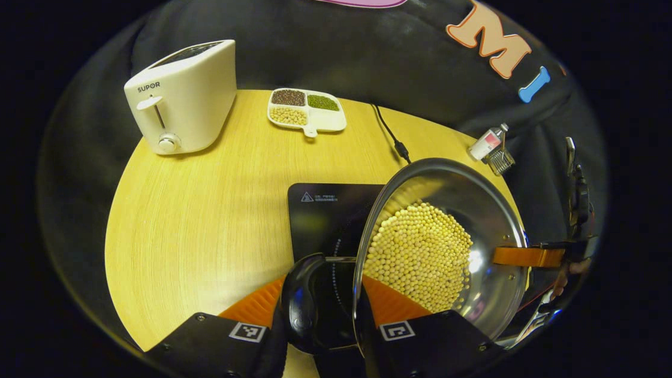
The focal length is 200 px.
1. Does point <339, 69> sit beyond the 20 cm mark from the camera?
yes
2. Where along the depth axis is point <310, 247>, counting from the camera?
18.0 cm
3. Which lies at a shorter distance from the camera: point <193, 277> or point <450, 138>?
point <193, 277>
